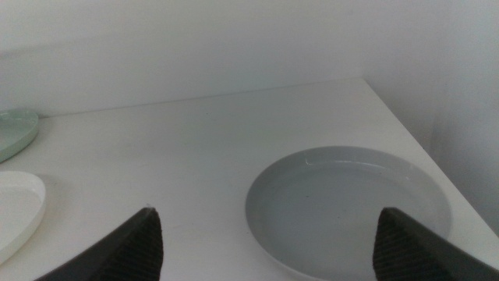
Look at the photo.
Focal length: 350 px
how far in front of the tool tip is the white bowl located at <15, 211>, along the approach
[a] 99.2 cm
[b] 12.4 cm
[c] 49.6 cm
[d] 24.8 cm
d

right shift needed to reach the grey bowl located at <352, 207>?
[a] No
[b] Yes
b

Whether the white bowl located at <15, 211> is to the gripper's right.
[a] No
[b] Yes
a

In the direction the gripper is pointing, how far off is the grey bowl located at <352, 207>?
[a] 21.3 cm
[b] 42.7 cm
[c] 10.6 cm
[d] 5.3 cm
a

